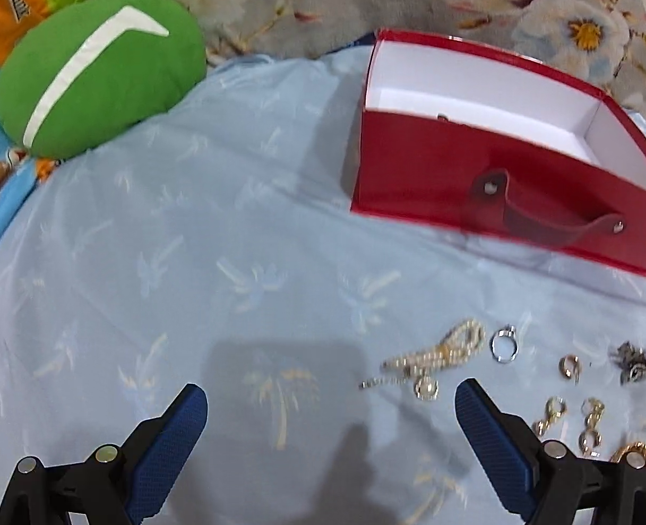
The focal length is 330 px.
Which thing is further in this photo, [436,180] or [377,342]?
[436,180]

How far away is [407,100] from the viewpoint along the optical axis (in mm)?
374

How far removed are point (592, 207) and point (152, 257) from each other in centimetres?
34.8

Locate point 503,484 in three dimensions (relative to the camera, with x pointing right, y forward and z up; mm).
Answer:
(50, 64, -60)

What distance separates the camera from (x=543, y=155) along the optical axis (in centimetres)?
17.2

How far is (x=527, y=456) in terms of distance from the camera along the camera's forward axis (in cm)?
6.0

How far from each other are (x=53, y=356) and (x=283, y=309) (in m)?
0.187

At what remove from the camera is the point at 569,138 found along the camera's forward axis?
1.124 ft

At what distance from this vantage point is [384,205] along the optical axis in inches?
9.91

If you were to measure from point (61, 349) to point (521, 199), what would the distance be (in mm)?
363

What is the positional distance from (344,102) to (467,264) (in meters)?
0.264

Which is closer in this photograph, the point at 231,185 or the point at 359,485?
the point at 359,485

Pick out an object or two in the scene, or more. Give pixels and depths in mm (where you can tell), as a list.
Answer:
- silver ring (504,347)
- small gold hoop (570,368)
- red box (435,180): 218 mm
- pearl strand (435,360)
- green round cushion (101,63): 327 mm

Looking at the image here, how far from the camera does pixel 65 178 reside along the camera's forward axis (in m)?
0.332

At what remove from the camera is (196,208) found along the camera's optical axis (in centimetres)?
26.6

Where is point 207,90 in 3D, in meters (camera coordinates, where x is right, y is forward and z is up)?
(-0.173, 0.425, 0.264)

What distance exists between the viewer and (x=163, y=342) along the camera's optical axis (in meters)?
0.190
